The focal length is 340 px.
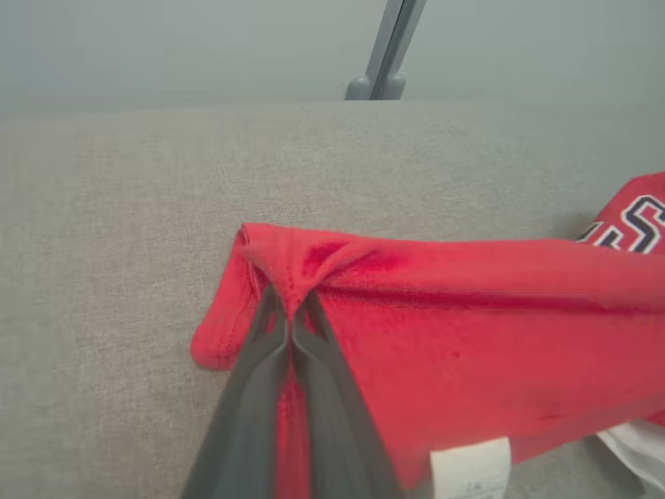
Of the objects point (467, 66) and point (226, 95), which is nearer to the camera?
point (226, 95)

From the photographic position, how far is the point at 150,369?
0.137 meters

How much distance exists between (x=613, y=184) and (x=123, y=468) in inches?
15.94

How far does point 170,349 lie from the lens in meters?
0.144

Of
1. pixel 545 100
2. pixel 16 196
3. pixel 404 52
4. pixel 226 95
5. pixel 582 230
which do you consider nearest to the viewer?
pixel 16 196

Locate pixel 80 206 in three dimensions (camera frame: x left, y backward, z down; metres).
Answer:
(0.147, -0.183, -0.026)

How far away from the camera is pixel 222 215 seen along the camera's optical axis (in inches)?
7.84

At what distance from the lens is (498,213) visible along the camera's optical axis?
251mm

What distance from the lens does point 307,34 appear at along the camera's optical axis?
1.690 feet

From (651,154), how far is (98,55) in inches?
26.05

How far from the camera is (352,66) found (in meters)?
0.588

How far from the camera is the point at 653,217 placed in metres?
0.206

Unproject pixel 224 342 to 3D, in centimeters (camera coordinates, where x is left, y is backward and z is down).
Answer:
(4.7, -14.0, 4.0)

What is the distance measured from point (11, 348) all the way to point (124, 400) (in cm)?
5.8

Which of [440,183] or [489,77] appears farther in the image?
[489,77]

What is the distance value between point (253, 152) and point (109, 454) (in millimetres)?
200

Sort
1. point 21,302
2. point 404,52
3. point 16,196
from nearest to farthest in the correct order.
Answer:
point 21,302, point 16,196, point 404,52

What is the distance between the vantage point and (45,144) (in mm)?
211

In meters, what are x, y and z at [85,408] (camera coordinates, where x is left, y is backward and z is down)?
(0.100, -0.123, 0.065)

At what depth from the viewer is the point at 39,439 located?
11.3 cm

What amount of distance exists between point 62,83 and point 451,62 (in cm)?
63.8

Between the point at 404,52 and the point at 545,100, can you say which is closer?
the point at 404,52

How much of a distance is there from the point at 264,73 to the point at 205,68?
3.62 inches
